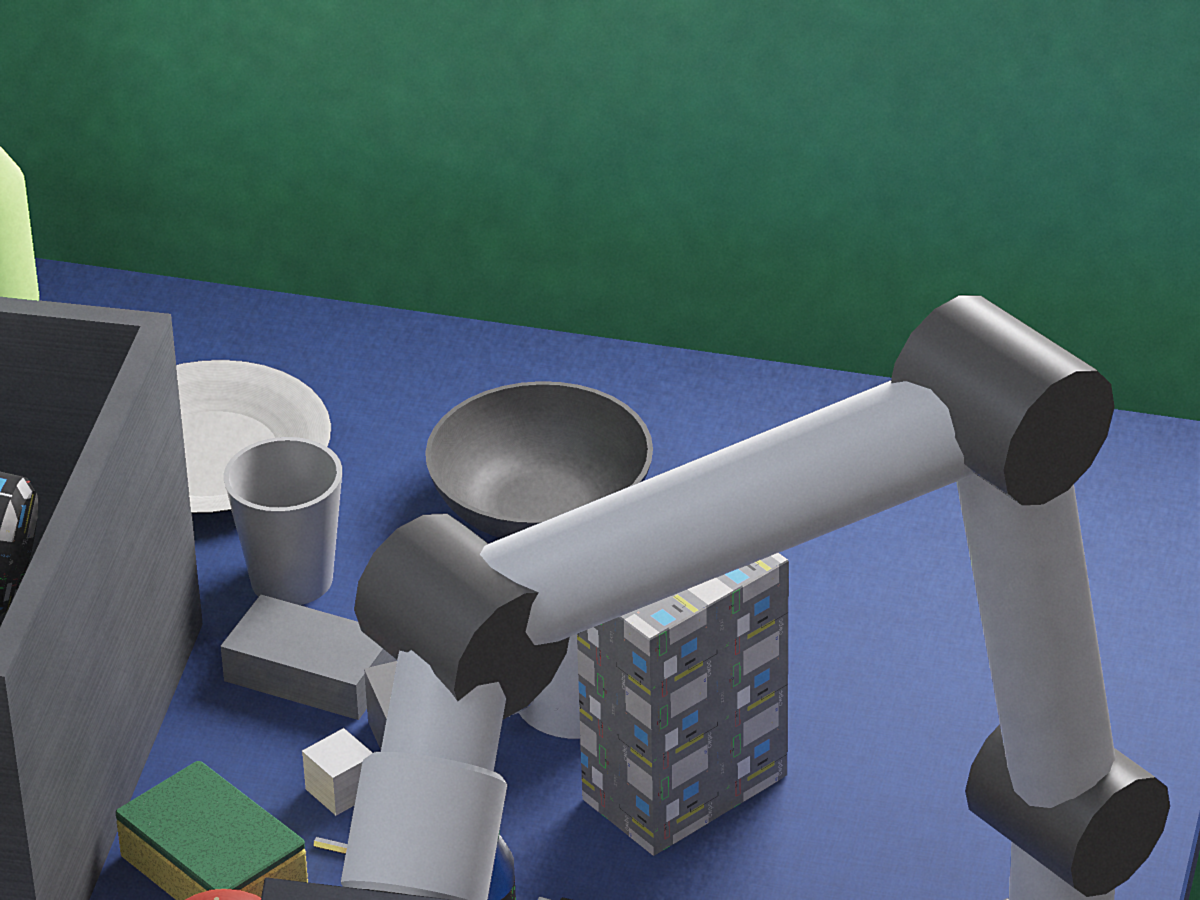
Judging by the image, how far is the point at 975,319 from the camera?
1.959 metres

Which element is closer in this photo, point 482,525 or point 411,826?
point 411,826

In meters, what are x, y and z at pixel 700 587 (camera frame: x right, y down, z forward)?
(0.052, 0.071, 2.276)

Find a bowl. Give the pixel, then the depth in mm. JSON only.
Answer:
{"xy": [535, 453], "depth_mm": 2602}

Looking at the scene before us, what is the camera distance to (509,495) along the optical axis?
257.7 cm

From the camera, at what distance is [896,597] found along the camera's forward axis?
8.212 ft

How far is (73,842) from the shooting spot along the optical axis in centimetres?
228.2

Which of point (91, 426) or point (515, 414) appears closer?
point (91, 426)

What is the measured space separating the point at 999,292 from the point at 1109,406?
0.764 metres

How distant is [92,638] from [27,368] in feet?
0.613

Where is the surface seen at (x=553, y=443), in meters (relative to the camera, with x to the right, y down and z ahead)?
(-0.028, -0.004, 2.603)

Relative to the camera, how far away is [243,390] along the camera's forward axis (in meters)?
2.650

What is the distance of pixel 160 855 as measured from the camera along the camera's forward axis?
2310 millimetres

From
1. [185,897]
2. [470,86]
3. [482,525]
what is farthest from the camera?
[470,86]

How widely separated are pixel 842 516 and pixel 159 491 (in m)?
0.537

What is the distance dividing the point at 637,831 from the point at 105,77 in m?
0.716

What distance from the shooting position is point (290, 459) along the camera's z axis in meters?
2.509

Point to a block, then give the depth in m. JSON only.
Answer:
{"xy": [334, 770], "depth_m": 2.357}

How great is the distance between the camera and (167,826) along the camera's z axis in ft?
7.603
